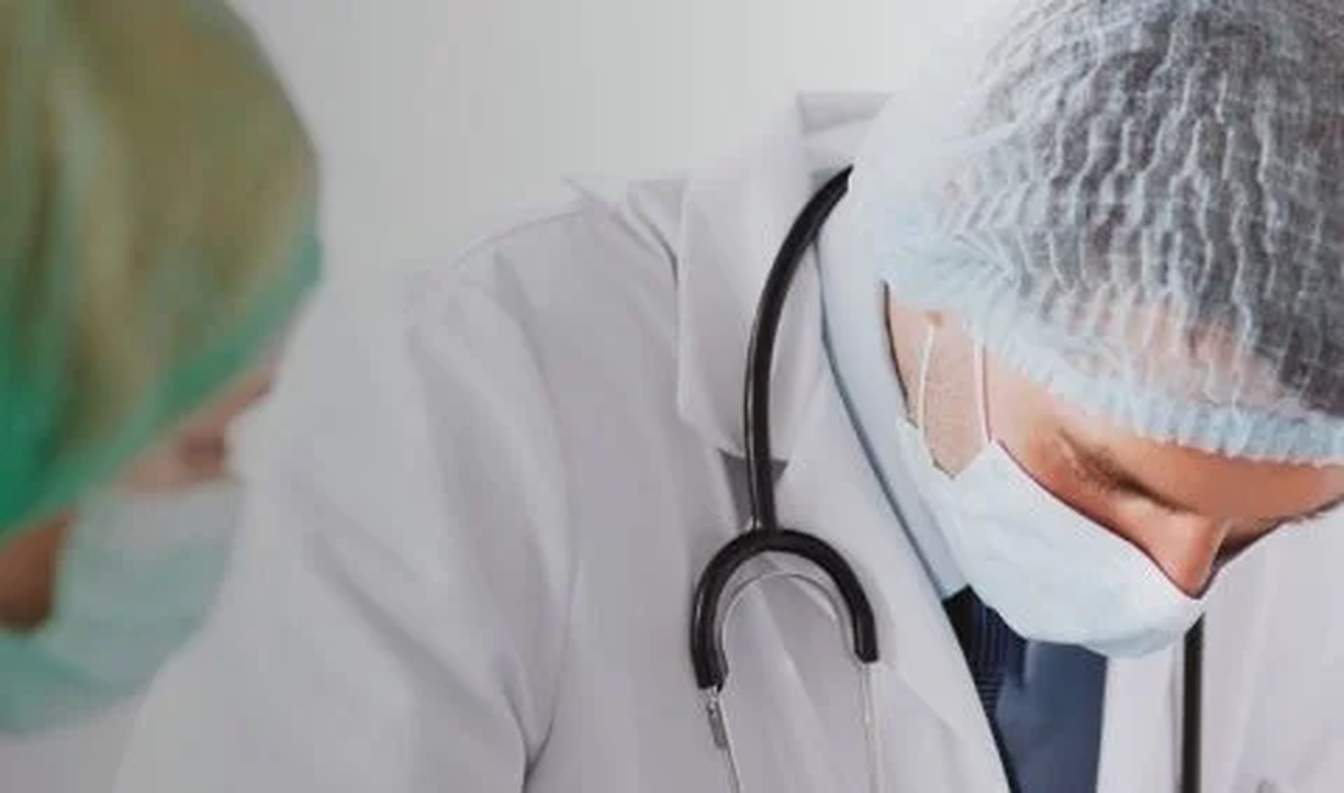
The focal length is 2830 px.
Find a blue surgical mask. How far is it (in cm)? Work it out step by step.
Location: (1045, 553)
Opposite edges: (908, 430), (1160, 648)
Apparent size = sqrt((1160 - 908)**2 + (648 - 430)**2) = 333 px
Actual size ~ 12.9 cm
Distance from the camera = focal length * actual size / apparent size = 2830 * 12.9 / 333 = 109.6 cm
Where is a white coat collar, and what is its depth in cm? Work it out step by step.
Location: (743, 261)
Opposite edges: (712, 441), (799, 99)
Apparent size = sqrt((799 - 712)**2 + (441 - 99)**2) = 353 px
Actual size ~ 14.2 cm
Distance from the camera = focal length * actual size / apparent size = 2830 * 14.2 / 353 = 113.8 cm
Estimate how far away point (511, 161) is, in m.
1.087
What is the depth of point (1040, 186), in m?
1.013
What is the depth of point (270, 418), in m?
0.981
